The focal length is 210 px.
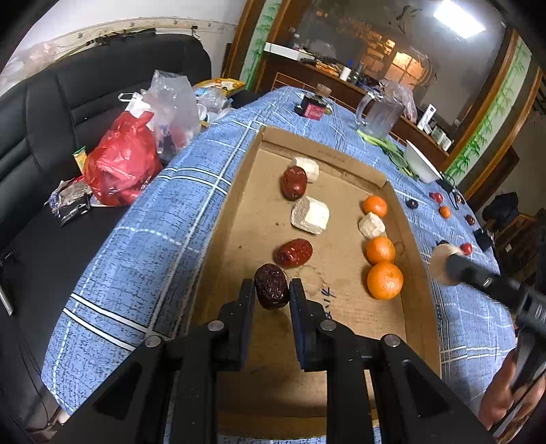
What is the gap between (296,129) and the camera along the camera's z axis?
1.093ft

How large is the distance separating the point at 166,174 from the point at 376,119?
523mm

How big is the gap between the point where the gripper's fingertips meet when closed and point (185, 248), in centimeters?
6.9

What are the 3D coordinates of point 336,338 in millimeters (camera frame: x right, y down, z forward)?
(25, 41, 69)

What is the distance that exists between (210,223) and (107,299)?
0.102m

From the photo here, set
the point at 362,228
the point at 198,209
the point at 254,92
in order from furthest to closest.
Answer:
the point at 254,92 > the point at 362,228 > the point at 198,209

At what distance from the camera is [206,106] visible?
782 millimetres

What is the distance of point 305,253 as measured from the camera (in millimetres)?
163

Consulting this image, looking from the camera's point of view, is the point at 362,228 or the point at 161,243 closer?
the point at 161,243

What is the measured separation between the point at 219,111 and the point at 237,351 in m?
1.004

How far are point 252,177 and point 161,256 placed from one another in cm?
13.4

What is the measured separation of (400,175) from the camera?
0.381 m

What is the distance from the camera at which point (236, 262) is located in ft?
0.517

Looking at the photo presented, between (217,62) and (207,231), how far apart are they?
159.9cm

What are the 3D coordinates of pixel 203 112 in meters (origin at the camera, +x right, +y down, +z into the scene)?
(-0.296, -0.509, 0.769)

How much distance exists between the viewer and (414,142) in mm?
858

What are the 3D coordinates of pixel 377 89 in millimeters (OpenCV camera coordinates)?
(622, -826, 914)

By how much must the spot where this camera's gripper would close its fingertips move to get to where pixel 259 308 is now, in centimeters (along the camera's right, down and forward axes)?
(-0.9, 2.0, 1.0)

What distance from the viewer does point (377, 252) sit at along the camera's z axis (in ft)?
0.627

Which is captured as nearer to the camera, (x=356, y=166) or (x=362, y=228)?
(x=362, y=228)

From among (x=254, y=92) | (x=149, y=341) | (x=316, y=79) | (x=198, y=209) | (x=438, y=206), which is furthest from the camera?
(x=254, y=92)

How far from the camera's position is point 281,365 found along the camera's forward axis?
11.9cm

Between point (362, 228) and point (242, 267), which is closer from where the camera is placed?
point (242, 267)

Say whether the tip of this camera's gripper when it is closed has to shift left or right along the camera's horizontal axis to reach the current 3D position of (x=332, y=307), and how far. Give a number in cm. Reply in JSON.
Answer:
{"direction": "right", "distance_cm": 4.9}

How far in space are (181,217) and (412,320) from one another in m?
0.242

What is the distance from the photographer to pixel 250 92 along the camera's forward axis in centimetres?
106.1

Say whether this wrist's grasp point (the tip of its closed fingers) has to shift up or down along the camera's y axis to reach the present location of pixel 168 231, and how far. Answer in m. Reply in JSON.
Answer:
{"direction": "up", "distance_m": 0.034}
